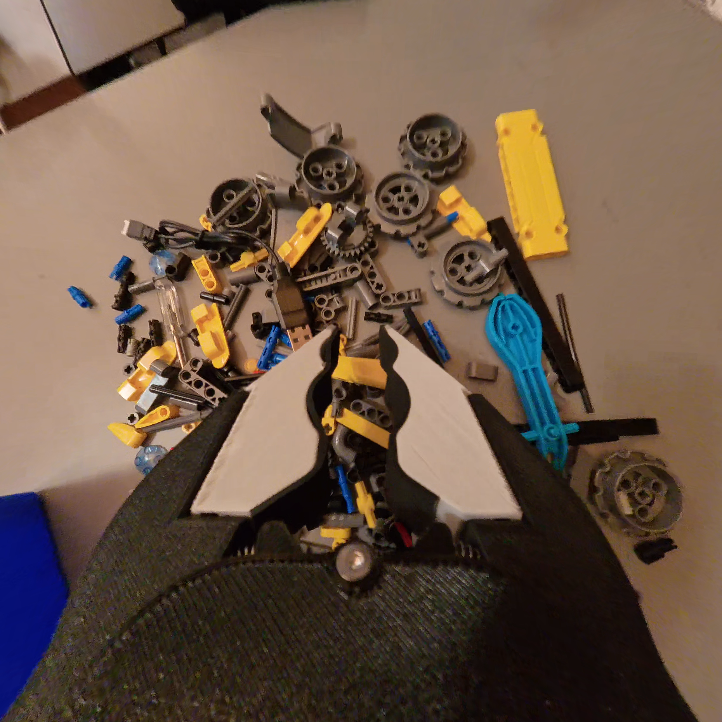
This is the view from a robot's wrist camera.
* **the surface at (160, 91) z distance from camera:** 20.7 cm
* **the surface at (368, 387) depth value:** 16.2 cm
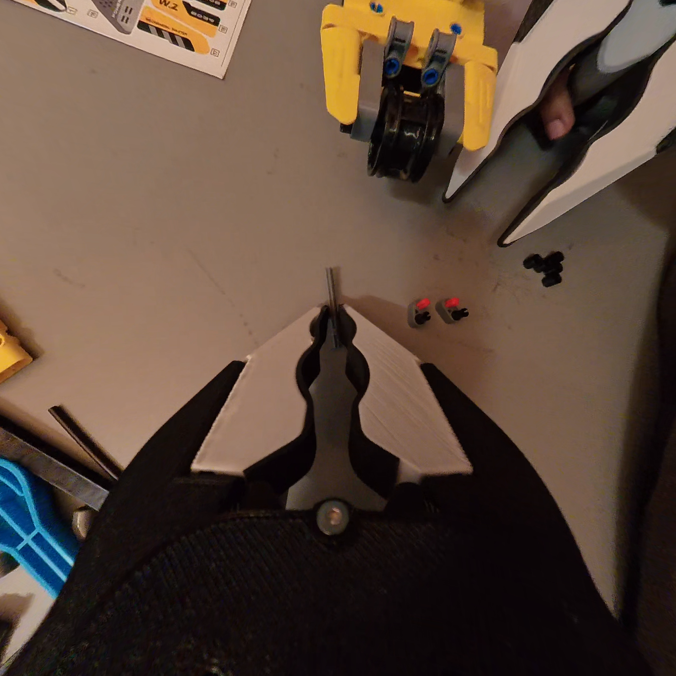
* **the surface at (214, 578) z distance from camera:** 4.5 cm
* **the surface at (354, 16) depth value:** 10.4 cm
